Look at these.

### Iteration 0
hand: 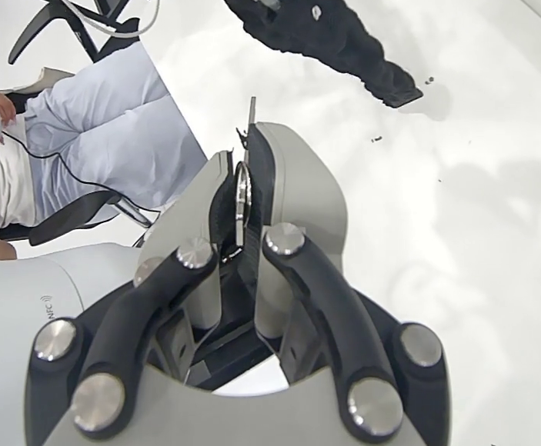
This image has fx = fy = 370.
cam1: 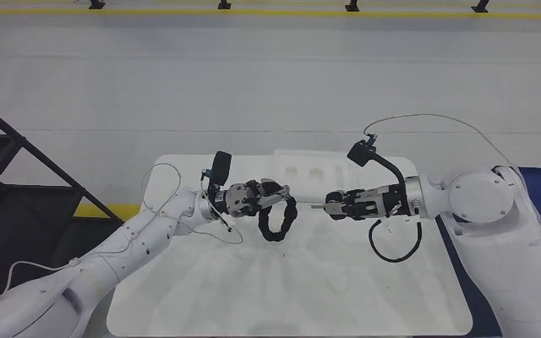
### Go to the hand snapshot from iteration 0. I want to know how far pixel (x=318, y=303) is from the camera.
77mm


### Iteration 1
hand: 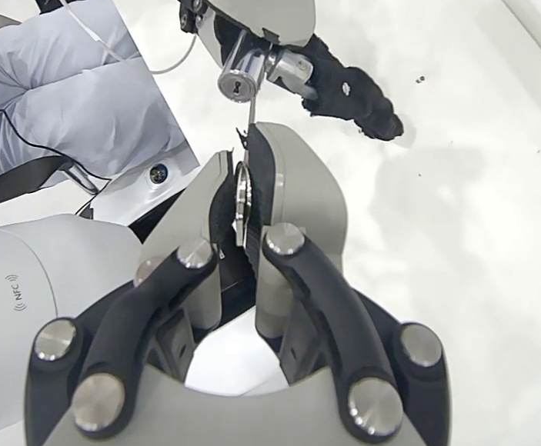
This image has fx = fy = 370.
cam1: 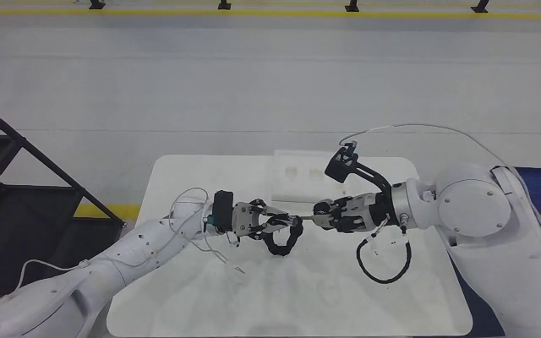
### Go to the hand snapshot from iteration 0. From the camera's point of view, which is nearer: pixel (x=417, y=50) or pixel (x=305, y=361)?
pixel (x=305, y=361)

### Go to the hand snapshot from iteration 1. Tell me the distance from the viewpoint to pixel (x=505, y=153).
377mm

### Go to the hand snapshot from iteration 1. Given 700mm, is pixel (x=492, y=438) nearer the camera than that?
yes

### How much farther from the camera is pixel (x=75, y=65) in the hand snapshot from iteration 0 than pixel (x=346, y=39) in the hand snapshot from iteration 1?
1476mm

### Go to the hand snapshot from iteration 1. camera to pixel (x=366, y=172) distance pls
433mm

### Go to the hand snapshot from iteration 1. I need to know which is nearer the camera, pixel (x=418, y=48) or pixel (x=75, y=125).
pixel (x=418, y=48)

